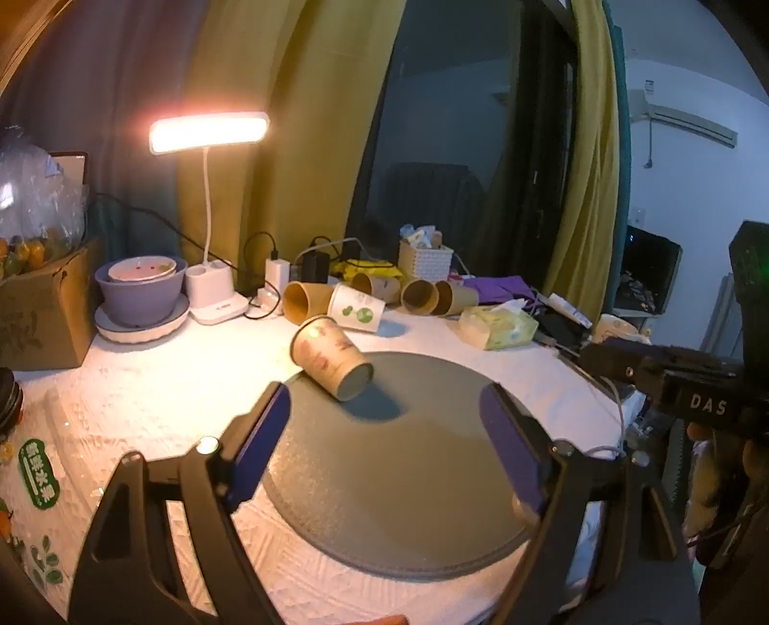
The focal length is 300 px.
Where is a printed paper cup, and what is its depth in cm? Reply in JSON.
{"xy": [330, 357], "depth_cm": 30.3}
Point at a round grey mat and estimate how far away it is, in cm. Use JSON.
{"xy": [414, 476], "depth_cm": 22.9}
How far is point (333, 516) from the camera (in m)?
0.182
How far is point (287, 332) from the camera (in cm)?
43.8
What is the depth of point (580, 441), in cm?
27.7
